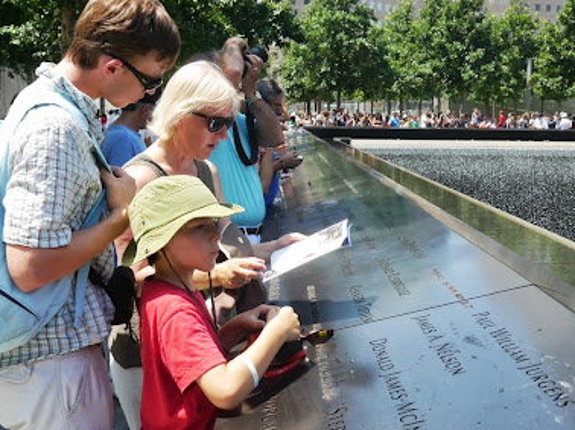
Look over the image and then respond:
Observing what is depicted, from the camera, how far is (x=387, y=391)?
5.76ft

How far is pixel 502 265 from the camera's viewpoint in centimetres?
265

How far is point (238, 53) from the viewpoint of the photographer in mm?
3978

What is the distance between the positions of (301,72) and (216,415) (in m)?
48.2

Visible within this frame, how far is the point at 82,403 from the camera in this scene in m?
1.99

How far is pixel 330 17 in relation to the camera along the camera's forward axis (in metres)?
46.8

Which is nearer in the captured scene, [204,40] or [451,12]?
[204,40]

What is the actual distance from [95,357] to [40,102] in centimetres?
68

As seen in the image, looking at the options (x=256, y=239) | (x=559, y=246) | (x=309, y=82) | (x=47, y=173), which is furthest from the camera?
(x=309, y=82)

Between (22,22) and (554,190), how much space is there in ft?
53.9

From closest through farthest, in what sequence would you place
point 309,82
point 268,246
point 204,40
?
point 268,246, point 204,40, point 309,82

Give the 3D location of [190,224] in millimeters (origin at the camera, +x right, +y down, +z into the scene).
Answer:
(-237, 22, 1922)

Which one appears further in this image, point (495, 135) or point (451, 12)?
point (451, 12)

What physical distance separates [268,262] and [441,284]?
0.62m

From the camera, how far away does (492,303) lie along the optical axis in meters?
2.21

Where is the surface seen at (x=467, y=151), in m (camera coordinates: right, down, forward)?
(4.82, -1.71, 20.52)

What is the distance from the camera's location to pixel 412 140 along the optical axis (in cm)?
2547

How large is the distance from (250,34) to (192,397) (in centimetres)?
2709

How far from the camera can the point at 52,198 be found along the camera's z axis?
71.6 inches

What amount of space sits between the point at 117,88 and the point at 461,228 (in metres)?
2.15

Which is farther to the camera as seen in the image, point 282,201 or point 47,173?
point 282,201

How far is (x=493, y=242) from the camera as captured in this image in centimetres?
334

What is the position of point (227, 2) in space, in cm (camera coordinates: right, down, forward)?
(-182, -647, 2359)
